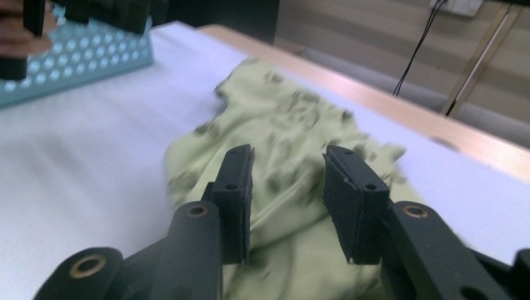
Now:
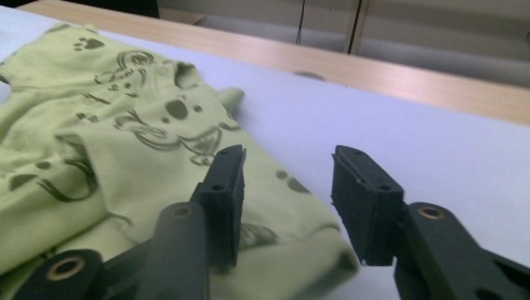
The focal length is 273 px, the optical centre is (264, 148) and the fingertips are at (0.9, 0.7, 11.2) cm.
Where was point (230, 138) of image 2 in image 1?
[398, 188]
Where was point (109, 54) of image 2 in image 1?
[287, 89]
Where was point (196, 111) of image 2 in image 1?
[370, 159]
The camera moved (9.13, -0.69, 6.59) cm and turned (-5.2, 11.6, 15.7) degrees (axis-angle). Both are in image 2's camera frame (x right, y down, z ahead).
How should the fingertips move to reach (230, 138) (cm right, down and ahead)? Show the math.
Match in image 1: (398, 188)
Lens distortion: small
Corrected for the turn = (398, 188) rotated by (5.2, -11.6, -15.7) degrees = (337, 134)
Parallax in x = 337 - 230 = 107 px
Pixels from centre = 337 - 264 = 73 px
Depth = (focal length · move right - pixels from centre · move ahead) / parallax = (273 · 9.13 - 73 · 6.59) / 107 = (2492.49 - 481.07) / 107 = 2011.42 / 107 = 18.8 cm
Right of the camera = (x - centre x) · depth / focal length = (230 - 264) · 18.8 / 273 = -2.3 cm
Down from the camera = (y - centre y) · depth / focal length = (138 - 148) · 18.8 / 273 = -0.7 cm
Offset = (right, down, depth) - fingertips = (-2.3, -0.7, 18.8) - (0.9, 0.7, 11.2) = (-3.2, -1.4, 7.6) cm
Is that point where the fingertips would close? no
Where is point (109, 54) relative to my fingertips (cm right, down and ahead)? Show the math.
Match in image 1: (287, 89)
Lens distortion: small
Corrected for the turn = (287, 89) rotated by (5.2, -11.6, -15.7) degrees = (211, 65)
Parallax in x = 211 - 109 = 102 px
Pixels from centre = 211 - 264 = -53 px
Depth = (focal length · move right - pixels from centre · move ahead) / parallax = (273 · 9.13 - (-53) · 6.59) / 102 = (2492.49 - (-349.27)) / 102 = 2841.76 / 102 = 27.9 cm
Right of the camera ≈ -16.1 cm
Down from the camera ≈ -9.7 cm
Offset = (right, down, depth) - fingertips = (-16.1, -9.7, 27.9) - (0.9, 0.7, 11.2) = (-17.0, -10.4, 16.7) cm
Is that point where the fingertips would close? no
